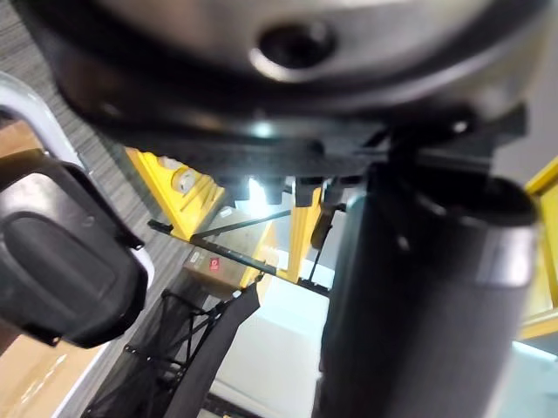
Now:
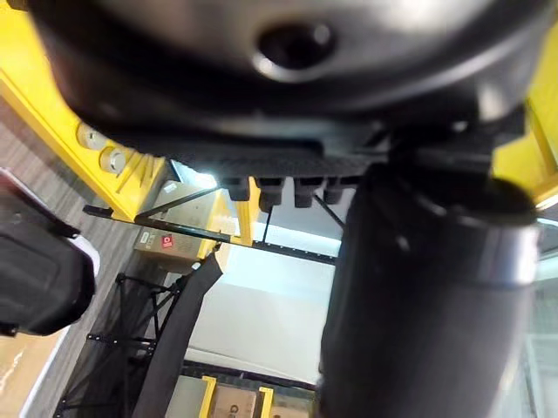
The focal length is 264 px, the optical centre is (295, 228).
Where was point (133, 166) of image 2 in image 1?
[199, 188]
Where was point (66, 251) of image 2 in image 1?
[126, 261]
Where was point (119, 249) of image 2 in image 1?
[171, 265]
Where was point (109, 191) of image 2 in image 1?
[174, 208]
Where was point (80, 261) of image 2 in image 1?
[137, 274]
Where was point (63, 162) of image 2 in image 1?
[140, 177]
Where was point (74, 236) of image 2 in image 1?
[138, 247]
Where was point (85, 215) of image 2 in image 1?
[148, 228]
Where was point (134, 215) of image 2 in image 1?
[190, 234]
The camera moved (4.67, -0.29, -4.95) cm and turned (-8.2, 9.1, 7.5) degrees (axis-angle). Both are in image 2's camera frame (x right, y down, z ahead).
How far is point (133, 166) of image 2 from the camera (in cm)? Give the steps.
Match in image 1: (199, 188)
Lens distortion: small
With the camera's turn undone = (199, 188) rotated by (8.2, -9.1, -7.5) degrees = (137, 161)
Parallax in y = 161 - 166 = -5 px, too small to triangulate
Depth ~ 111.5 cm
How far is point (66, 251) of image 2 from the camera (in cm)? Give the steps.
Match in image 1: (126, 261)
Lens distortion: small
With the camera's turn undone = (126, 261) rotated by (8.2, -9.1, -7.5) degrees = (67, 252)
Parallax in x = 67 - 66 = 1 px, too small to triangulate
Depth ~ 38.8 cm
